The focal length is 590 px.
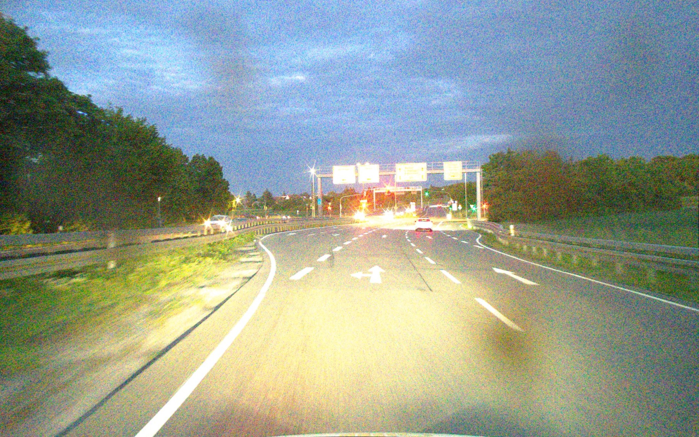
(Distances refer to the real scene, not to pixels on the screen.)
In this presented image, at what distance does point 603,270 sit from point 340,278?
27.0 feet

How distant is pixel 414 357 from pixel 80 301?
6.63 metres

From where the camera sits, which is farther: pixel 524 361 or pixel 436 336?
pixel 436 336

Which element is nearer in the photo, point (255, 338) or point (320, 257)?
point (255, 338)

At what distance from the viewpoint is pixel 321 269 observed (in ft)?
55.1

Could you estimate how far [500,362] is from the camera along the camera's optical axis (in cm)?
618

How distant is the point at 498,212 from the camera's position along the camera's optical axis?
77.6 metres

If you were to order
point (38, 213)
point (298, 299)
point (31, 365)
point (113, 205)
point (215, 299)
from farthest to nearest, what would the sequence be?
point (113, 205), point (38, 213), point (215, 299), point (298, 299), point (31, 365)

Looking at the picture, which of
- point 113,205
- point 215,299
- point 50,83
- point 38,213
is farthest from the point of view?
point 113,205

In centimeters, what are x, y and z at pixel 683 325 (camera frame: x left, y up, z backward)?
(-472, -152, -846)

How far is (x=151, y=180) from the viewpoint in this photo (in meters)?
49.3

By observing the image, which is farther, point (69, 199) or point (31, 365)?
point (69, 199)

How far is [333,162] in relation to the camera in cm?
7988

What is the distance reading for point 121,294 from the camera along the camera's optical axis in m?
11.4

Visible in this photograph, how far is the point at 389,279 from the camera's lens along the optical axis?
14.4 m

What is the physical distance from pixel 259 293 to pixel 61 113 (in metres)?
26.3

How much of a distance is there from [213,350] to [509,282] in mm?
8908

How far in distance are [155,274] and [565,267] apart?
1260cm

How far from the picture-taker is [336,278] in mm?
14595

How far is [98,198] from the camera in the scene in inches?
1718

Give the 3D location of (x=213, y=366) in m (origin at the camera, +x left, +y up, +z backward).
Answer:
(1.42, -1.45, -5.90)

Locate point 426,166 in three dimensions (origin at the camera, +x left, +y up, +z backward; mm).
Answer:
(-9460, 6181, -78570)

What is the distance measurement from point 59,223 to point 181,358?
37.6 metres
